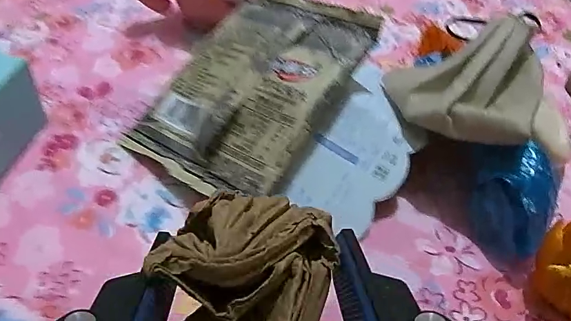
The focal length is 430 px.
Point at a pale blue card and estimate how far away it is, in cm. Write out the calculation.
Pixel: (357, 162)
Edge pixels: (327, 129), (405, 178)
Span in pixels = sqrt((405 - 327)**2 + (178 - 129)**2) = 92 px
Actual span ~ 4.3 cm
Distance = focal length * actual span / span in pixels = 430 * 4.3 / 92 = 20.1 cm
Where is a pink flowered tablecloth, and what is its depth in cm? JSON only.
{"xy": [47, 251], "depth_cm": 17.2}
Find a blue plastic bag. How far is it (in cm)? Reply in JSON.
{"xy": [516, 196], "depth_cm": 15.8}
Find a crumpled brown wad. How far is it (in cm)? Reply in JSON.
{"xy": [247, 272], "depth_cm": 9.6}
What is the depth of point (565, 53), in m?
0.31
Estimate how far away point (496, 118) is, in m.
0.16
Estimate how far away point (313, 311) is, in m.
0.10
